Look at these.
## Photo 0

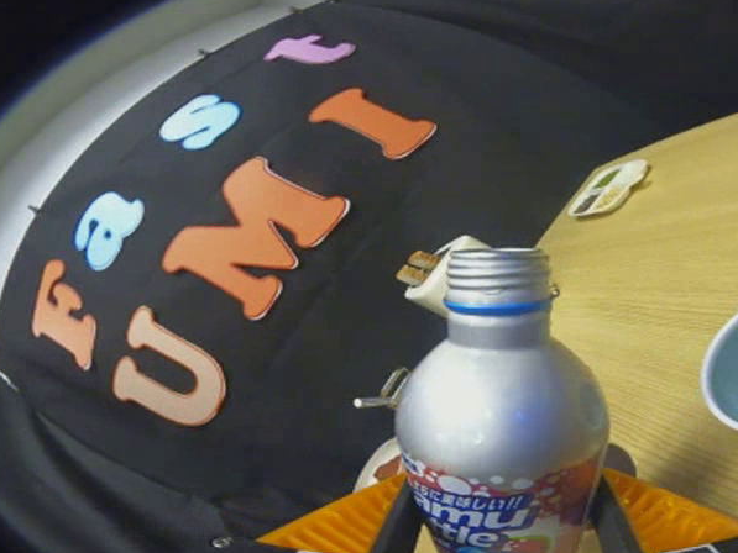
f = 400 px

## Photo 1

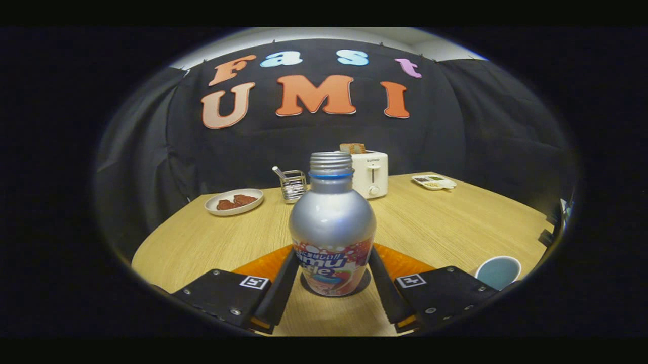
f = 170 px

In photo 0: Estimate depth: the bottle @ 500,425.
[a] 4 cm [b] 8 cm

b

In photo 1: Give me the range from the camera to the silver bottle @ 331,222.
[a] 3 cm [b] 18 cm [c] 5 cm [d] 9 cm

d

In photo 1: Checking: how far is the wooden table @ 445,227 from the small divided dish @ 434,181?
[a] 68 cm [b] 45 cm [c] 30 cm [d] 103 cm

c

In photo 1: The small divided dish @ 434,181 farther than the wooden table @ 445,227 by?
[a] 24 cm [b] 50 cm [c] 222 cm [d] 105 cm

a

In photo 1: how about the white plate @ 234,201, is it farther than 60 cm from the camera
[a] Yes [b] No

b

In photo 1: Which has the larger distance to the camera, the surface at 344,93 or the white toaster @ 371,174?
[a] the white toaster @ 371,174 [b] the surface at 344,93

b

